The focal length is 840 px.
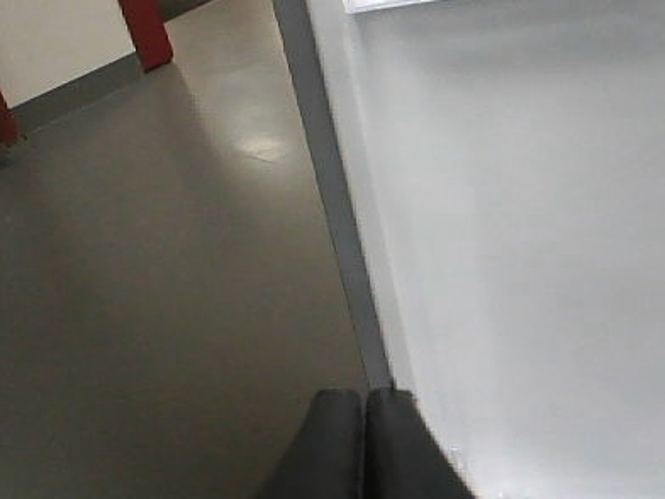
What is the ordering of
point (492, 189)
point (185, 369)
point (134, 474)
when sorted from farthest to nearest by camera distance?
point (185, 369), point (134, 474), point (492, 189)

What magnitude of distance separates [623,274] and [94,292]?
2114mm

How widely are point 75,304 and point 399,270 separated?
2077mm

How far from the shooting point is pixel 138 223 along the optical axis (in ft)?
8.832

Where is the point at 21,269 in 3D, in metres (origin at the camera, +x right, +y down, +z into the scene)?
(-0.928, 0.058, 2.573)

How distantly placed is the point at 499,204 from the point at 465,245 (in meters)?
0.030

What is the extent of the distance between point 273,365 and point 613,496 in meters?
1.448

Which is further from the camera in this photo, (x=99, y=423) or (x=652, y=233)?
(x=99, y=423)

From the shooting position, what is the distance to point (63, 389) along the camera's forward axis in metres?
2.032

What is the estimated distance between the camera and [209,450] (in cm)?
174.5

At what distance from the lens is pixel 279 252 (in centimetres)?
236.4

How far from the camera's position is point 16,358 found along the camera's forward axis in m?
2.177

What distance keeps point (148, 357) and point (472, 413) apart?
1664mm

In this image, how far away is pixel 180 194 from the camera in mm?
2802

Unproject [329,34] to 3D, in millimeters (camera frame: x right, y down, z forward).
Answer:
(-1, -89, 348)

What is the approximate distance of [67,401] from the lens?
78.36 inches

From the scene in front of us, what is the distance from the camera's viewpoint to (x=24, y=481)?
1785mm

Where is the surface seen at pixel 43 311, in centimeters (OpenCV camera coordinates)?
(-78.6, 16.9, 234.6)

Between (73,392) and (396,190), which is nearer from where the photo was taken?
(396,190)

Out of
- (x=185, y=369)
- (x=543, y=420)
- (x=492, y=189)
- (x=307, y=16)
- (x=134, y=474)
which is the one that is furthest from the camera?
(x=185, y=369)

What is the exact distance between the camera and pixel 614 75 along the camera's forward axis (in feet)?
1.251

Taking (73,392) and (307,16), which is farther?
(73,392)
